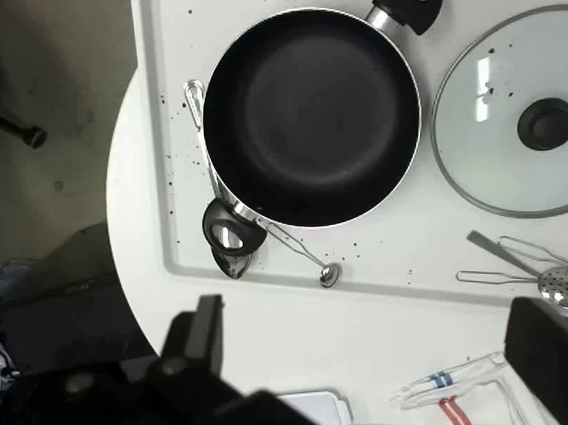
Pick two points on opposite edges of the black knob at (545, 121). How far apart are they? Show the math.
Physical span ≈ 5.6 cm
Edge pixels: (537, 101), (556, 147)
Span in pixels = sqrt((556 - 537)^2 + (147 - 101)^2) = 50 px
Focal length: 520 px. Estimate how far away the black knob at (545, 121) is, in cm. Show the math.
Distance = focal length * physical span / span in pixels = 520 * 5.6 / 50 = 58.2 cm
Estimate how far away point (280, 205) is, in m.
0.683
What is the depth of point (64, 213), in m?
1.798
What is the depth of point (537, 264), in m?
0.705
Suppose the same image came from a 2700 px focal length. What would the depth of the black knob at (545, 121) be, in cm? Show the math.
Distance = focal length * physical span / span in pixels = 2700 * 5.6 / 50 = 302.4 cm
